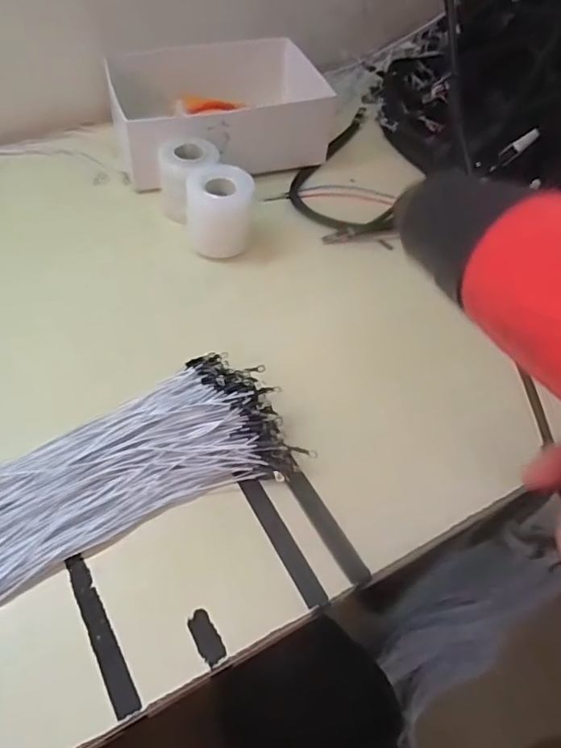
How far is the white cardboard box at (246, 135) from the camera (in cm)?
60.3
